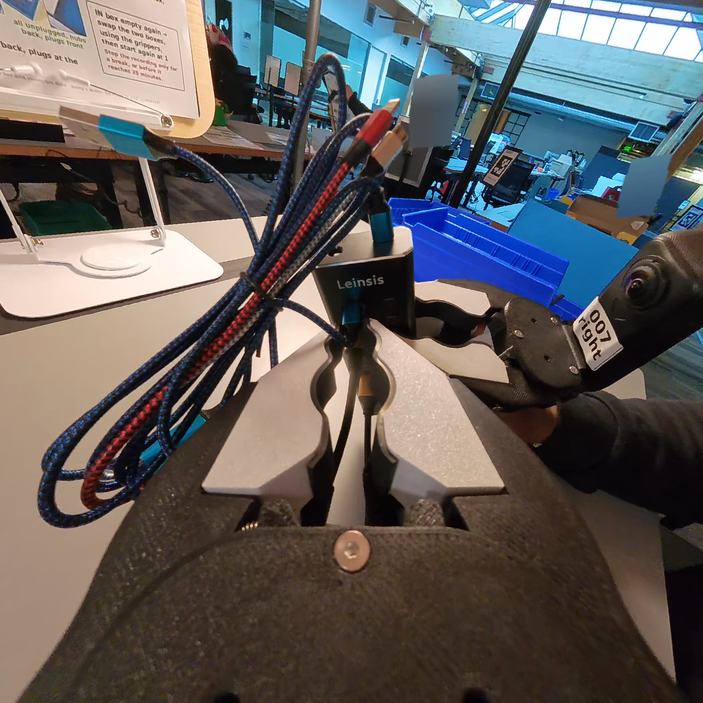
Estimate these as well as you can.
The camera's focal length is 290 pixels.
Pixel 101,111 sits 31.5 cm from the camera.
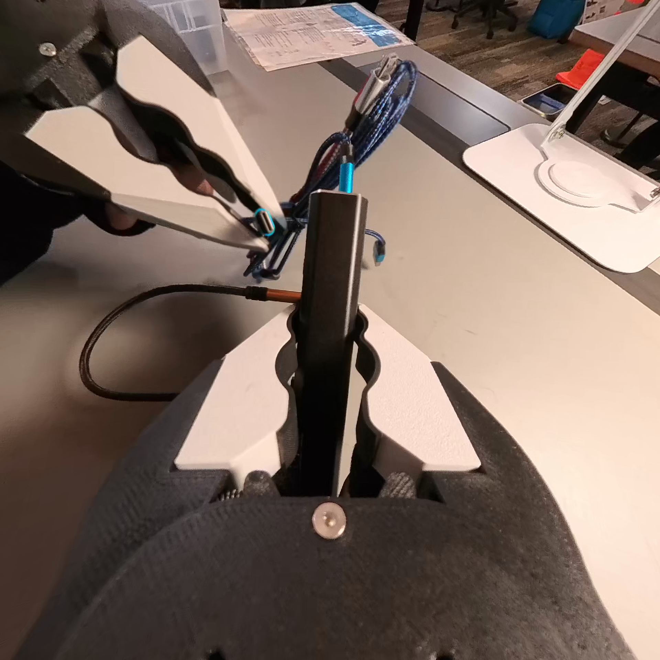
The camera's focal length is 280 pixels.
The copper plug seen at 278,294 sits 14.0 cm from the camera.
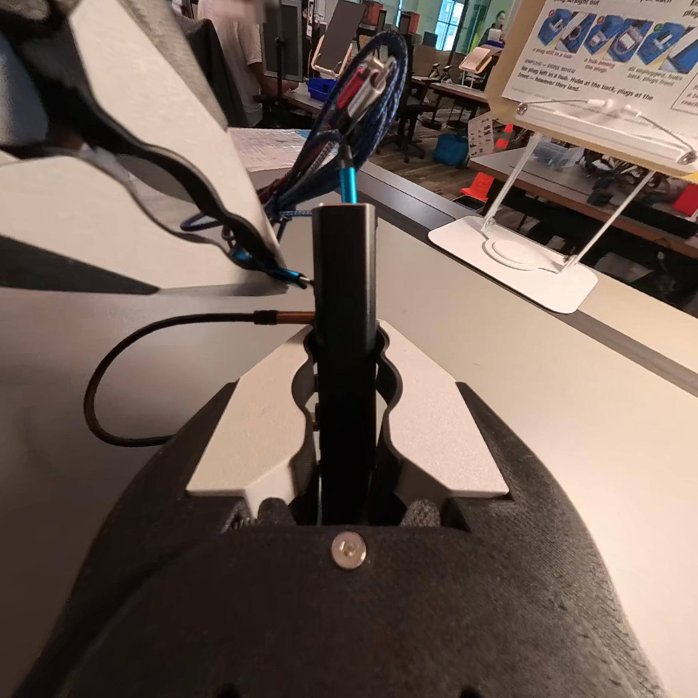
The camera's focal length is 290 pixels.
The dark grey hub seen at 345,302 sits 11.1 cm from the camera.
